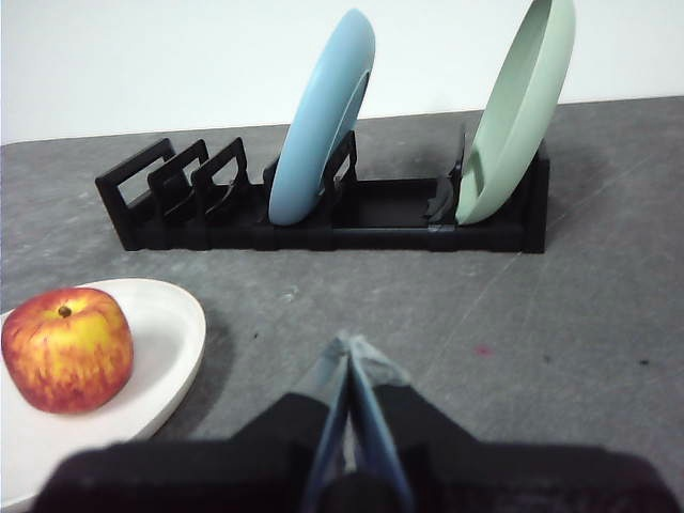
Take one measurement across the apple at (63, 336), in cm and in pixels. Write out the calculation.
Actual size ≈ 7.9 cm
Edge pixels: (49, 292), (88, 410)
Apparent size = sqrt((88 - 49)^2 + (410 - 292)^2) = 124 px
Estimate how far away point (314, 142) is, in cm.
36.5
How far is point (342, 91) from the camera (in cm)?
36.2
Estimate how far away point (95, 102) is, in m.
0.877
